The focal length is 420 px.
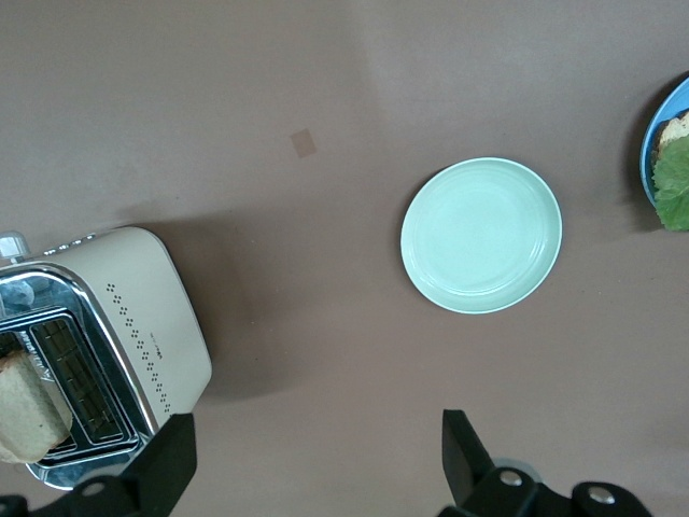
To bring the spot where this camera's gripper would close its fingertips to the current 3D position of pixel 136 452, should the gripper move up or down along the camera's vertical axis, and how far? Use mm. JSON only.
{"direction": "down", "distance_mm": 135}

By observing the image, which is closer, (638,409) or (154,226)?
(154,226)

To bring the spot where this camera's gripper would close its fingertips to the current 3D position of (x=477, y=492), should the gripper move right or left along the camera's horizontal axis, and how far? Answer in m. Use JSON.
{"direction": "right", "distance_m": 0.042}

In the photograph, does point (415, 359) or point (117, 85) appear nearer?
point (117, 85)

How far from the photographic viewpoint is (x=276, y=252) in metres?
0.549

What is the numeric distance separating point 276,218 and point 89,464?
13.35 inches

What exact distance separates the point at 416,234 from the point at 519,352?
23.2 cm

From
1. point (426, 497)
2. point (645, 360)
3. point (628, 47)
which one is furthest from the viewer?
point (426, 497)

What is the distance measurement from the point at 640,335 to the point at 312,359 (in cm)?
45.7

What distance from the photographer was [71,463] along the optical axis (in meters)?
0.433

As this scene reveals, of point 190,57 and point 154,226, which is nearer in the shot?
point 190,57

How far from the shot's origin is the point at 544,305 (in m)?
0.563

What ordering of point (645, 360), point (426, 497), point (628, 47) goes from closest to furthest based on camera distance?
point (628, 47) → point (645, 360) → point (426, 497)

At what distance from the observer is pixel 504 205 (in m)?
0.518

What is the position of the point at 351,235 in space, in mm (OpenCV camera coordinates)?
(4, -36, 540)

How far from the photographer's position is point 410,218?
51.7 cm

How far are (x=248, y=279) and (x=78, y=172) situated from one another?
25.1cm

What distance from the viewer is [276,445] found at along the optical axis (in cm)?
64.1

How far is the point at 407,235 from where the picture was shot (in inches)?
20.57

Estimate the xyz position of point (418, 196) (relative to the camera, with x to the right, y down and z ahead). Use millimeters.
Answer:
(85, -81, 506)

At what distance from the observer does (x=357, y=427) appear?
2.059ft

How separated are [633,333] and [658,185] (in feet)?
0.683

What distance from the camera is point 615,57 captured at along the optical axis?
47.3 cm

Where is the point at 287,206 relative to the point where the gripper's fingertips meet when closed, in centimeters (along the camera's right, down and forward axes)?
(-6.6, -13.5, 36.7)

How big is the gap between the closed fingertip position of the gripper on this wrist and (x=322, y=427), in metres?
0.501

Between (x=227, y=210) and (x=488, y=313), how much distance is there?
1.224 feet

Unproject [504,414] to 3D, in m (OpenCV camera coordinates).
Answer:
(0.232, 0.224, 0.615)
